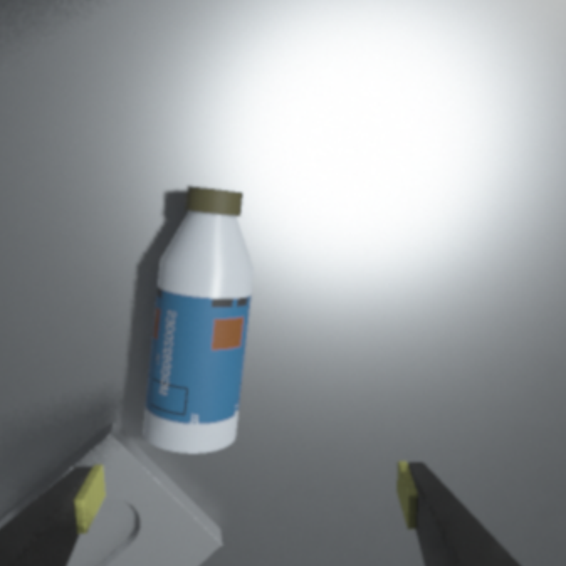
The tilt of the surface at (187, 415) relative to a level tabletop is 9°.
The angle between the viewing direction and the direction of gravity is 14°.
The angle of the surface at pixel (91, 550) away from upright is 90°.
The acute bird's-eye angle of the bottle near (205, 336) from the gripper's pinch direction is 83°.
